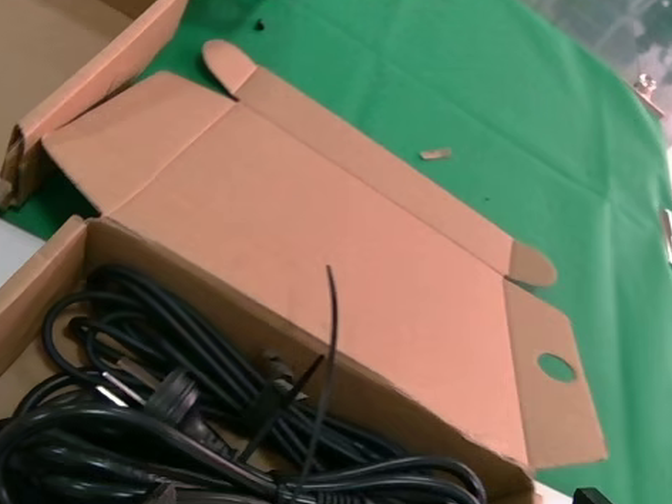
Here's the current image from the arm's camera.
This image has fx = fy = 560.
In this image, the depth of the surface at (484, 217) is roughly 45.3 centimetres.
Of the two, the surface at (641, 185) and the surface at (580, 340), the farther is the surface at (641, 185).
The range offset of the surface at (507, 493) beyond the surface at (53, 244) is 5.7 centimetres.
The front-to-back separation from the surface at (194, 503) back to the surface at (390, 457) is 8.7 centimetres.
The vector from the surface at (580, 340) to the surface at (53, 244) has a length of 37.6 centimetres.
